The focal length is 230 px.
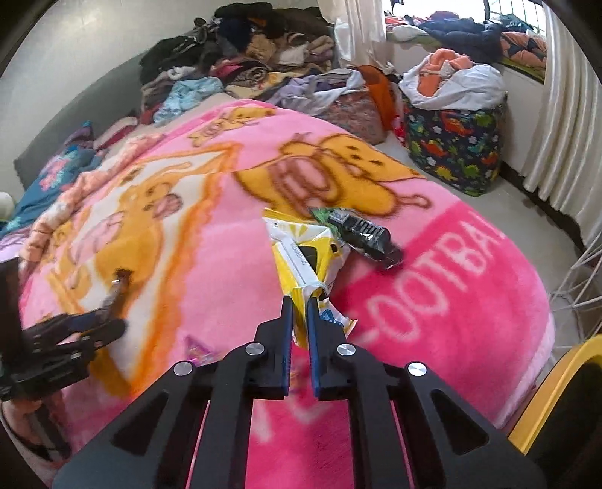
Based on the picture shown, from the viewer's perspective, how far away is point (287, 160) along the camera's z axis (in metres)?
0.263

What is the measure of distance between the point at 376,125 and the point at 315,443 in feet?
4.703

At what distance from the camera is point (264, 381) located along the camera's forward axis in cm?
6.7

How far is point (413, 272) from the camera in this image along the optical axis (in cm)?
16.7

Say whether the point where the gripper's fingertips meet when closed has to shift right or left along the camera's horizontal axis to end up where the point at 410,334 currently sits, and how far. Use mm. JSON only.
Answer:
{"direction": "right", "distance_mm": 75}

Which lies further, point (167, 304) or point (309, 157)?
point (309, 157)

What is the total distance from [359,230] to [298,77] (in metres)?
1.551

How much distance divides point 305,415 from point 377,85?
1525mm

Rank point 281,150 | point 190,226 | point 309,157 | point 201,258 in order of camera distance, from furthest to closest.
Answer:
point 281,150 → point 309,157 → point 190,226 → point 201,258

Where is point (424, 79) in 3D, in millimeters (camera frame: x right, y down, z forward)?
(523, -704, 671)

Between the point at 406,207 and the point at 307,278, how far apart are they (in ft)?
0.452

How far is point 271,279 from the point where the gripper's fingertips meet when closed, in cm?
6.0

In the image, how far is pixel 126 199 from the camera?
0.356 metres

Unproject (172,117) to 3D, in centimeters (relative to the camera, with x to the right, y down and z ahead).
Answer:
(-59.9, -60.9, 84.5)

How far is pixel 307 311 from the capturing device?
11.0 centimetres

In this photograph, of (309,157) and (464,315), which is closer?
(464,315)

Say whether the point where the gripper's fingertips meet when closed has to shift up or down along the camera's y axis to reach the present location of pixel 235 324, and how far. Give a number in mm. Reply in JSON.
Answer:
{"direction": "down", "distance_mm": 23}

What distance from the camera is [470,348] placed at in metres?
0.118

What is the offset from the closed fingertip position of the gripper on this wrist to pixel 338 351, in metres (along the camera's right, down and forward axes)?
(0.013, 0.002, -0.051)

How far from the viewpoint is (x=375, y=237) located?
0.158 m

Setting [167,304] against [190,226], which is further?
[190,226]

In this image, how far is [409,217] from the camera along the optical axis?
0.648 feet

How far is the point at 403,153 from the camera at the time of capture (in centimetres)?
114.0

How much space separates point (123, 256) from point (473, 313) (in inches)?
13.93

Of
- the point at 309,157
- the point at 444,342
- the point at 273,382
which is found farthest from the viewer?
the point at 309,157

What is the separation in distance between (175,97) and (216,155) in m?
0.999

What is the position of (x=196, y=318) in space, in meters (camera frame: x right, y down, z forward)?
(-0.084, 0.058, 0.169)
